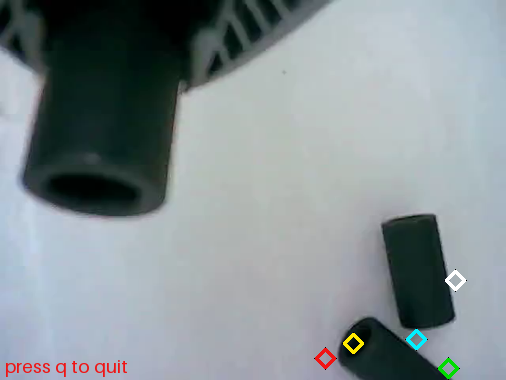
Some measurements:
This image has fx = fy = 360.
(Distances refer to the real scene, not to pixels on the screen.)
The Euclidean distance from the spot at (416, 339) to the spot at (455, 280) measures 44 millimetres.
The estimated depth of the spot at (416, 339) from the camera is 223 millimetres.
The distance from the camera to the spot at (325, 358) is 236 millimetres.
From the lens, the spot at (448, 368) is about 220 millimetres away.
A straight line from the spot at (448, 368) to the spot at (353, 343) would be 59 millimetres long.
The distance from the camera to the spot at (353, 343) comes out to 225 millimetres.
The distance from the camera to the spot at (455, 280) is 216 millimetres.
